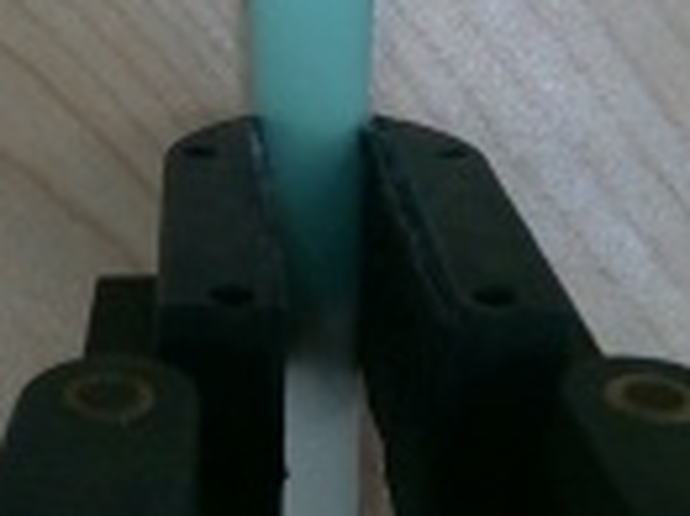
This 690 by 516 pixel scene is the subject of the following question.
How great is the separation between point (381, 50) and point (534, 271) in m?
0.03

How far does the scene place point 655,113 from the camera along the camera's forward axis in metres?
0.11

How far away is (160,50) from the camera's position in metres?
0.10

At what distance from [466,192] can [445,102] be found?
28 mm

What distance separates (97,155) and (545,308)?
49 mm

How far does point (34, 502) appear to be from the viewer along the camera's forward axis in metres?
0.06

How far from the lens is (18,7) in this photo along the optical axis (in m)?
0.10

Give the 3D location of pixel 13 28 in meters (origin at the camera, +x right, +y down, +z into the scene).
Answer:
(-0.031, -0.021, 0.103)

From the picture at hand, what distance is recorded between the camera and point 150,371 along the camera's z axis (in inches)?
2.80

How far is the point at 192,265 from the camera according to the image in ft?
0.24

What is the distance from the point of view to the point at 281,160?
0.09m

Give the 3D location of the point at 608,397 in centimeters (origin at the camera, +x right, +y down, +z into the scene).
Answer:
(1.6, 0.8, 7.2)

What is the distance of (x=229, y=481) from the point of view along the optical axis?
0.08m

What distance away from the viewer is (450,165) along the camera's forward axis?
0.09 m

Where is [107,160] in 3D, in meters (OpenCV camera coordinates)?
(-0.023, -0.009, 0.106)
